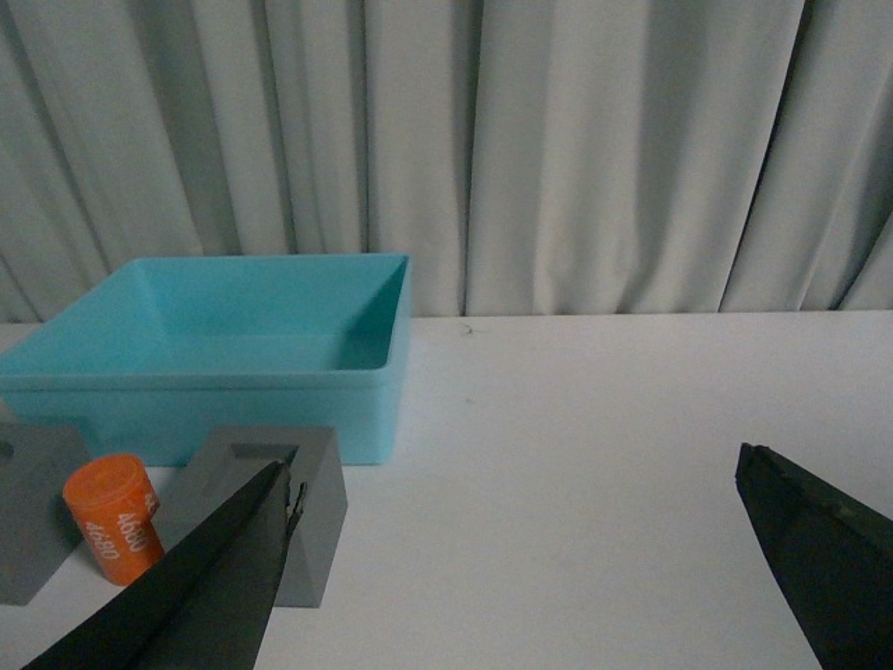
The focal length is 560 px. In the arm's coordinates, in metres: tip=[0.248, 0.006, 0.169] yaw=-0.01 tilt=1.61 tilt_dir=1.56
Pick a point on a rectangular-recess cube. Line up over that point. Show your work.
Rectangular-recess cube: pixel (320, 510)
Where the gripper would land: below the image
Error right in the image ≈ -0.095 m
Error up in the image ≈ 0.191 m
Image right, in the arm's axes = (cos(yaw), sin(yaw)) = (cos(-0.01), sin(-0.01)) = (1.000, -0.010)
Image up, in the arm's axes = (-sin(yaw), cos(yaw)) = (0.010, 1.000)
Move = error right · image right + error up · image up = -0.095 · (1.000, -0.010) + 0.191 · (0.010, 1.000) = (-0.093, 0.192) m
Goal = tip + move = (0.248, 0.006) + (-0.093, 0.192) = (0.155, 0.198) m
Distance to move = √((-0.093)² + 0.192²) = 0.213 m
Lined up before the move (within 0.02 m)? 0.213 ≥ 0.02, so no
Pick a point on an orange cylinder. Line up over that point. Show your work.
Orange cylinder: pixel (116, 515)
Where the gripper would land: below the image
Error right in the image ≈ -0.219 m
Error up in the image ≈ 0.177 m
Image right, in the arm's axes = (cos(yaw), sin(yaw)) = (cos(-0.01), sin(-0.01)) = (1.000, -0.010)
Image up, in the arm's axes = (-sin(yaw), cos(yaw)) = (0.010, 1.000)
Move = error right · image right + error up · image up = -0.219 · (1.000, -0.010) + 0.177 · (0.010, 1.000) = (-0.217, 0.179) m
Goal = tip + move = (0.248, 0.006) + (-0.217, 0.179) = (0.031, 0.185) m
Distance to move = √((-0.217)² + 0.179²) = 0.281 m
Lined up before the move (within 0.02 m)? 0.281 ≥ 0.02, so no
